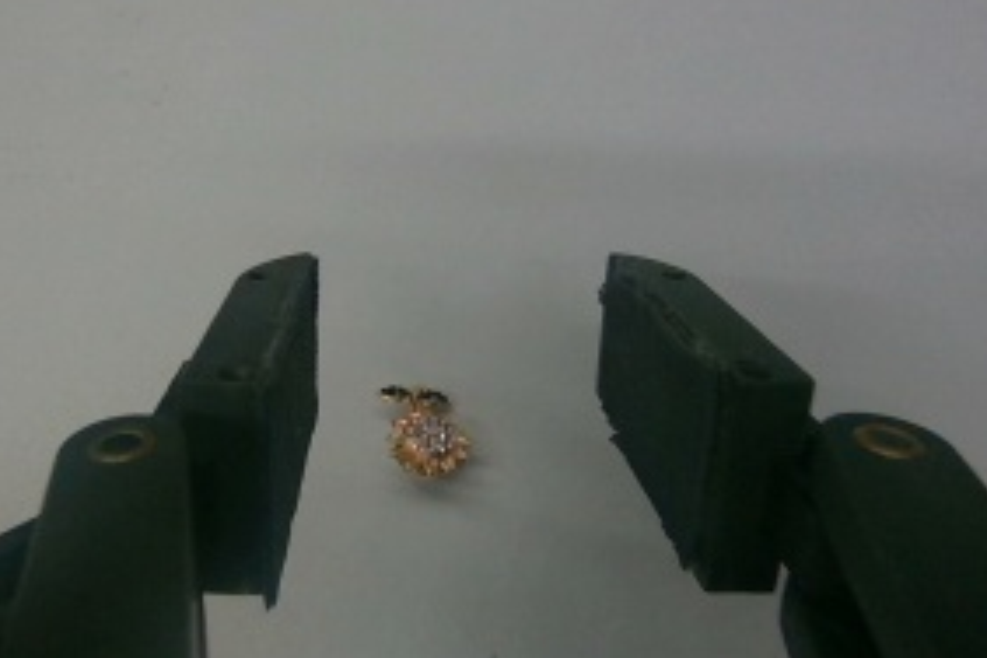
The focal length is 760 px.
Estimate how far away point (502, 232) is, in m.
0.157
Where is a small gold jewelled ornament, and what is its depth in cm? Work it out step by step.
Pixel: (428, 439)
Edges: (420, 391), (436, 477)
Size in the image = sqrt((436 - 420)^2 + (477 - 391)^2) = 87 px
Actual size ≈ 1.7 cm
Depth = focal length * actual size / size in the image = 760 * 1.7 / 87 = 14.9 cm
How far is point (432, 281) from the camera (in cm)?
15.7
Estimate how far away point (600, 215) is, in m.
0.152
